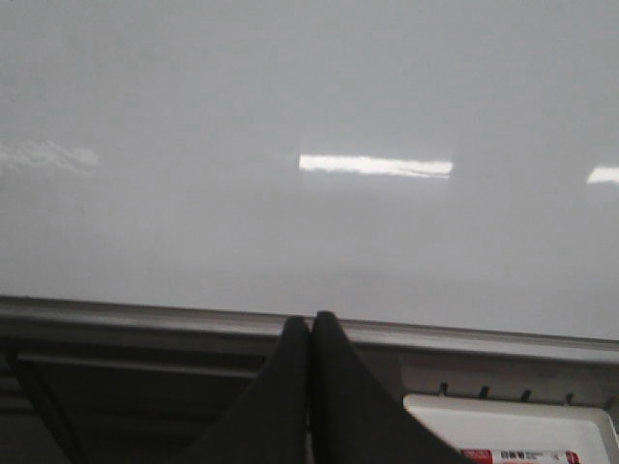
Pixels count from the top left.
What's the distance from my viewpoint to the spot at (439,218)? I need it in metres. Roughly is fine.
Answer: 0.36 m
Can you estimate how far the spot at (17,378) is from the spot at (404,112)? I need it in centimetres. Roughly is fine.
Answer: 48 cm
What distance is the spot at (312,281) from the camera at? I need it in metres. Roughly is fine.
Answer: 0.38 m
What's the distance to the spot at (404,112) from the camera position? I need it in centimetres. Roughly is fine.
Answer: 35 cm
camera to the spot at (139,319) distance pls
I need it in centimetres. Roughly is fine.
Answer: 39 cm
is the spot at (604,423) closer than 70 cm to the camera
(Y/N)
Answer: Y
